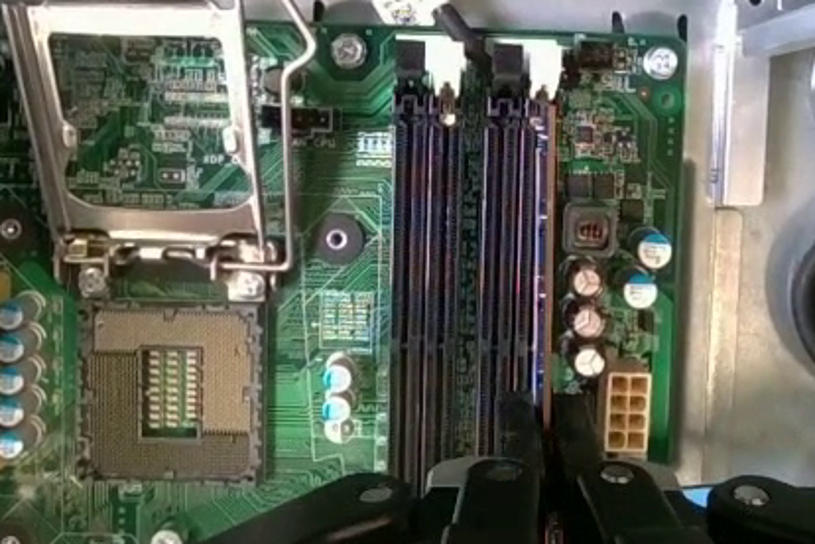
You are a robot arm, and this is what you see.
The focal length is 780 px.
1. Panning which way, left or right, would bring the CPU socket through the centre of the view before it exits?
left
2. To protect a centred gripper from the CPU socket, on which side should a bumper pad go, right or left?
left
